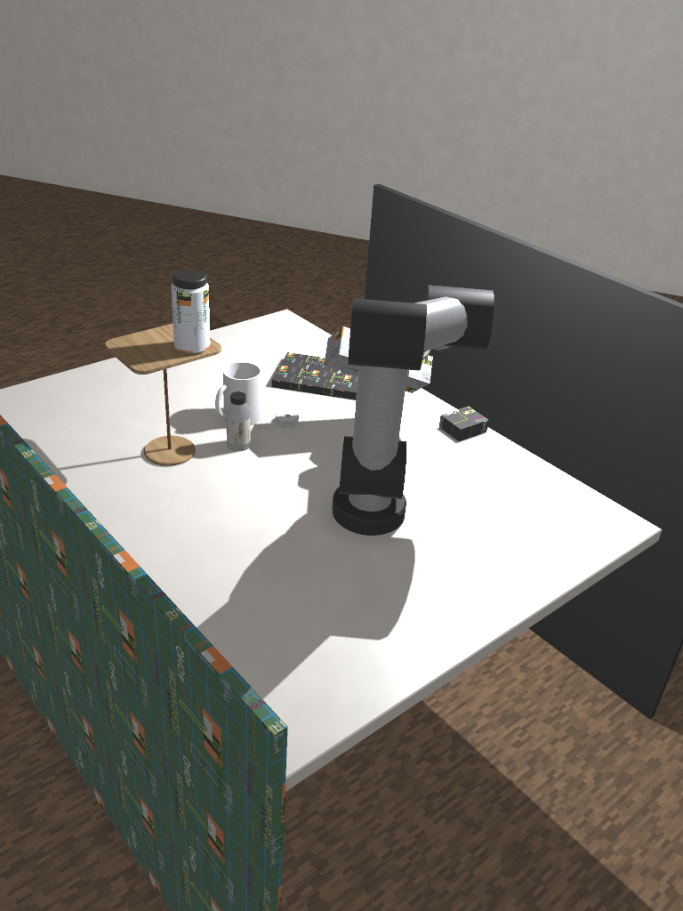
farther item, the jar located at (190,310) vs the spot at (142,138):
spot at (142,138)
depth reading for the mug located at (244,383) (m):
1.73
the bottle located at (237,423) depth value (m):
1.68
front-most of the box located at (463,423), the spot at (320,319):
box located at (463,423)
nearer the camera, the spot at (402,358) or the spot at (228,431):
spot at (402,358)
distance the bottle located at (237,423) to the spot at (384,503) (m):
0.35
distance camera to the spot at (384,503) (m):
1.52
